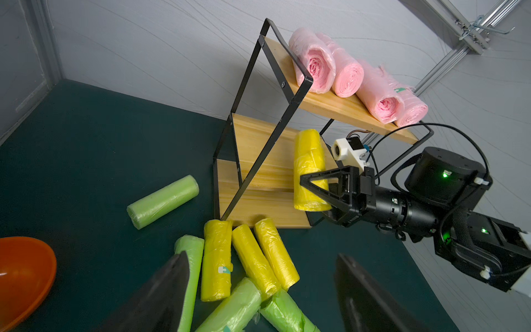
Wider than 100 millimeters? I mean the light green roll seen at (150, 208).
no
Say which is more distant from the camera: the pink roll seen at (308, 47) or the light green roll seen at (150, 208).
the light green roll
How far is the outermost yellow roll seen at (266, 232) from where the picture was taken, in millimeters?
427 millimeters
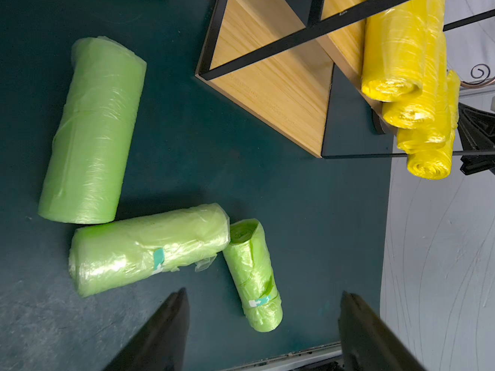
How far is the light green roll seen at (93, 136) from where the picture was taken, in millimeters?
197 millimeters
